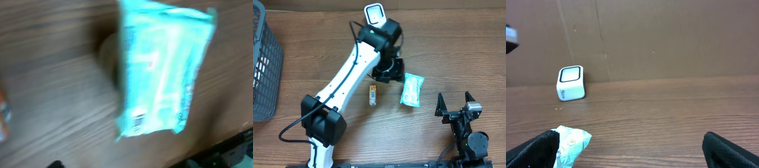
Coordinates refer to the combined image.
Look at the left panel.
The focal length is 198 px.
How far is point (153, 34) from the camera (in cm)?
13.8
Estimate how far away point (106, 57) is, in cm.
22.9
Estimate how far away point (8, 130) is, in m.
0.24
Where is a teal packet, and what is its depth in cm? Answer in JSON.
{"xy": [164, 71], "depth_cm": 15.5}
